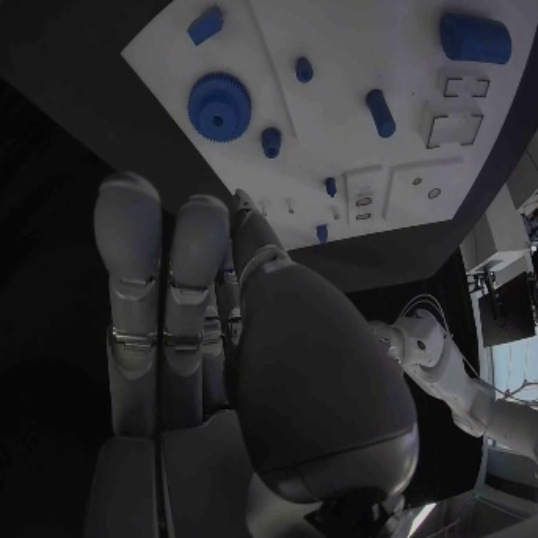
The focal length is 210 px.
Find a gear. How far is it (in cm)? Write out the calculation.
Position in the image: (221, 105)
Edges: (218, 72), (218, 141)
Apparent span = 141 - 72 = 69 px
True span ≈ 5.5 cm
Depth = focal length · true span / apparent span = 210 · 5.5 / 69 = 16.7 cm
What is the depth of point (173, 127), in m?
0.20
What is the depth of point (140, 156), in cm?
22.5
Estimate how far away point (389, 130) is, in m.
0.14
